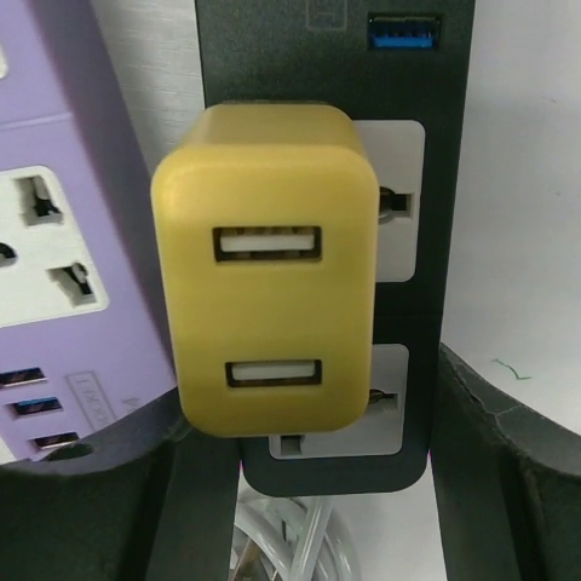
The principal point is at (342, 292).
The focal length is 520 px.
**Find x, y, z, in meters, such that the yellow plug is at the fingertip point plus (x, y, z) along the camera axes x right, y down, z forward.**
-0.009, -0.031, -0.078

